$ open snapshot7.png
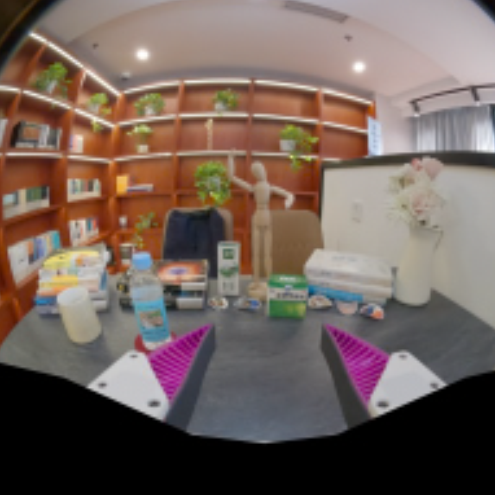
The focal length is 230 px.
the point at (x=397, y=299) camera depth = 19.2 inches
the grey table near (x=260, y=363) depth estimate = 13.0 inches
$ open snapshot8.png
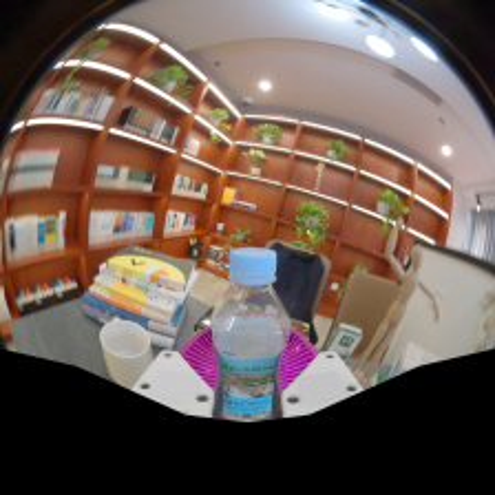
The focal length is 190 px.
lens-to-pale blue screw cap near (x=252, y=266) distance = 3.9 inches
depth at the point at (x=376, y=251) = 77.8 inches
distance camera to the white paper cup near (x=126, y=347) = 9.5 inches
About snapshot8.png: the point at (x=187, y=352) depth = 3.7 inches
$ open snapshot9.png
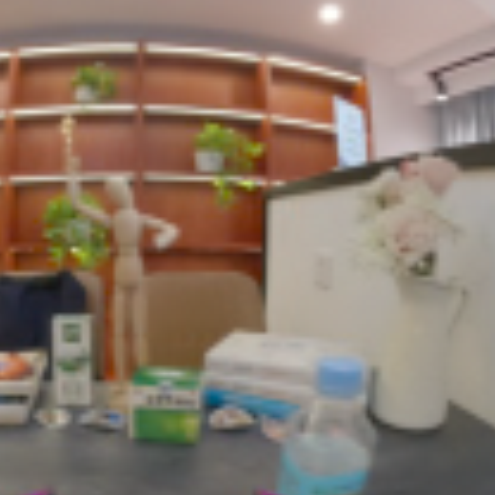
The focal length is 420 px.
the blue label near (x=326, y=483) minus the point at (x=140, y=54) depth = -82.9 inches
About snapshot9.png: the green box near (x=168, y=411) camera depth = 17.5 inches
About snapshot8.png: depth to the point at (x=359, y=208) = 75.1 inches
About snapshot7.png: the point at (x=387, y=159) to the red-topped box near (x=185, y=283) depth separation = 7.6 inches
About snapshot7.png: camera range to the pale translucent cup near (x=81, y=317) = 12.5 inches
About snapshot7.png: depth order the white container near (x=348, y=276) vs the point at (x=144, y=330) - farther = the white container near (x=348, y=276)
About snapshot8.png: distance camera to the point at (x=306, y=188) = 81.5 inches
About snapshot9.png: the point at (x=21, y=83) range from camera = 88.2 inches
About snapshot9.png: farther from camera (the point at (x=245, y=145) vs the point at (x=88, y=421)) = the point at (x=245, y=145)
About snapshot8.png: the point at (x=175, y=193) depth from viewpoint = 73.3 inches
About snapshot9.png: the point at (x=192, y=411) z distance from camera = 17.5 inches
